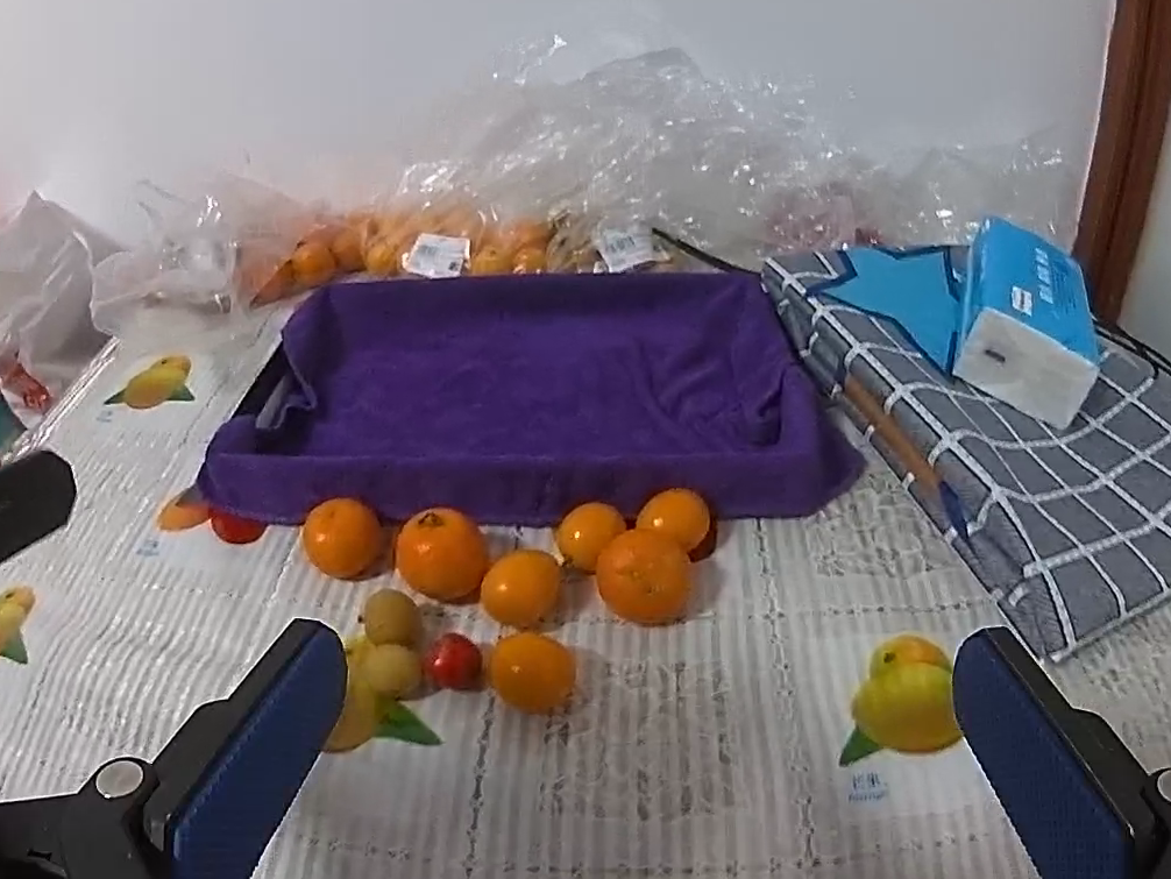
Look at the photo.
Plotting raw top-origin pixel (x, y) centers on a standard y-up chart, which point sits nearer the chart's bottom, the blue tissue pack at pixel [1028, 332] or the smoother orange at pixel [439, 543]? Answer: the blue tissue pack
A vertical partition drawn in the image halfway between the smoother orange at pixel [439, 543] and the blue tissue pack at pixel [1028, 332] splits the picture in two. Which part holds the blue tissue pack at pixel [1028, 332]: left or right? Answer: right
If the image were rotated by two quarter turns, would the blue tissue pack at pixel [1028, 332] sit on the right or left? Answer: left
